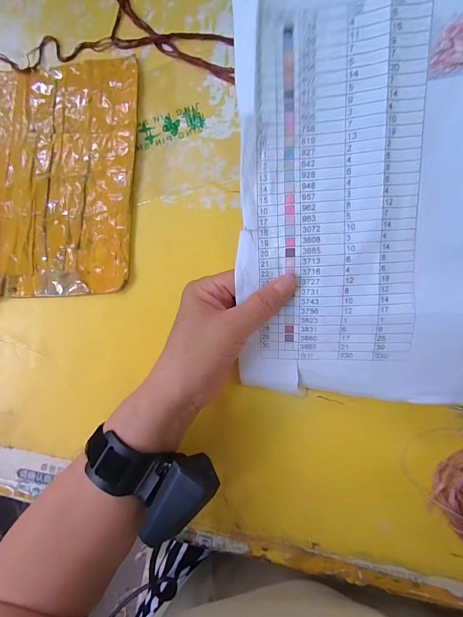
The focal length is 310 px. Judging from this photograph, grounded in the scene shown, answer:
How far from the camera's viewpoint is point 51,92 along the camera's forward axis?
36.8 cm

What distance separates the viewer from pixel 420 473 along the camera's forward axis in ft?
0.886

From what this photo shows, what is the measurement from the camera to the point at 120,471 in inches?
7.83

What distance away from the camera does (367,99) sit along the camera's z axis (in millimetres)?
222

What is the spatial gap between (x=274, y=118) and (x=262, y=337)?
0.154m

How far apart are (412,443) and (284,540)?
0.140m

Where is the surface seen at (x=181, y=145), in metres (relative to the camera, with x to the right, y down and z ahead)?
(-0.056, -0.172, 0.346)

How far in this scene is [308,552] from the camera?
25.3 cm

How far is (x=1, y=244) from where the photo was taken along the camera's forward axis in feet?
1.054

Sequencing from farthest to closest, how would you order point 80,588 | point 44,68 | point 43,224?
point 44,68 → point 43,224 → point 80,588

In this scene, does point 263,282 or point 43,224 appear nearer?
point 263,282

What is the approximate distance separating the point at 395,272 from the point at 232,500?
228 mm

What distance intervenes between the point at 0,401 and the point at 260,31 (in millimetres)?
371

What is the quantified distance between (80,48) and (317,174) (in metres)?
0.354

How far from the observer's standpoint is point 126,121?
350 millimetres

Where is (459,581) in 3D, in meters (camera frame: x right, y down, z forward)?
(0.187, 0.228, 0.252)

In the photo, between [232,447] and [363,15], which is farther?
[232,447]

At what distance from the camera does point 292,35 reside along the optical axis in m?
0.220

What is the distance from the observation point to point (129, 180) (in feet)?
1.094

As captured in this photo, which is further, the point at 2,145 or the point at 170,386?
the point at 2,145

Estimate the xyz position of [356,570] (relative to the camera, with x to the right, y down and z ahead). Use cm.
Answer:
(10.4, 22.1, 25.0)

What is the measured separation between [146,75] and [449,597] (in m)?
0.575

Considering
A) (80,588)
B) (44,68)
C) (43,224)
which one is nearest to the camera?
(80,588)
